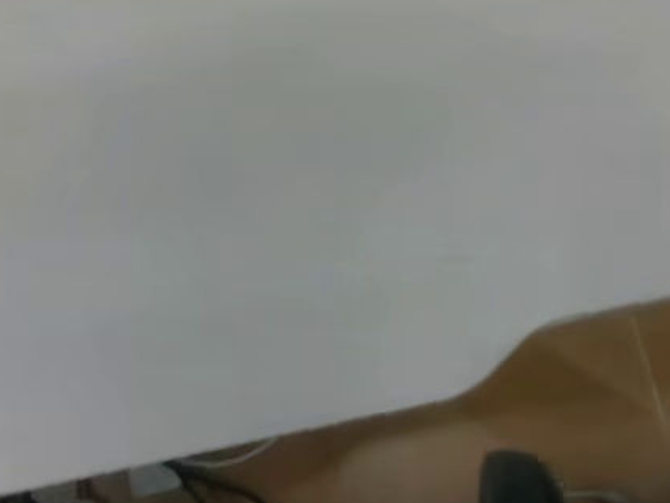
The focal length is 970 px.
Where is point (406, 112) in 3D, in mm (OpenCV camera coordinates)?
(33, -65, 458)

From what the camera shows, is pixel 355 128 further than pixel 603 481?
No

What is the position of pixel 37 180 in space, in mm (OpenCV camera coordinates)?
(-135, -32, 448)

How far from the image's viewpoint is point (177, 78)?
46.0cm

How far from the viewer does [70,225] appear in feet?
1.454

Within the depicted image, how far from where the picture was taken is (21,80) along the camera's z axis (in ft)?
1.507

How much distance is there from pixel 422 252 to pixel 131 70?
16.0cm

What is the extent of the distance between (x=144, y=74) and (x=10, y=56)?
0.204 ft

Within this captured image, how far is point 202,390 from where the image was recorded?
1.397 ft

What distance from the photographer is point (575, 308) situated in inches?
17.15

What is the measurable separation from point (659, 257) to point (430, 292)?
10.5 cm

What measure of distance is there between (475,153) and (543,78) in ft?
0.162

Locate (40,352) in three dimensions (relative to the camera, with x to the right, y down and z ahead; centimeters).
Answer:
(-12.9, 4.5, 43.0)

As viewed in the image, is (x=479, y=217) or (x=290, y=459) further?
(x=290, y=459)

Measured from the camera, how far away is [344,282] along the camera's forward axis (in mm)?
438

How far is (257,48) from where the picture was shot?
465 mm

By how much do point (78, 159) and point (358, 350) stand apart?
0.155 metres

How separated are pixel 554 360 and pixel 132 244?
1080mm

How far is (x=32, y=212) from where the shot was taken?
444 millimetres

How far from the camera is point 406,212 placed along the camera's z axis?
44.6cm
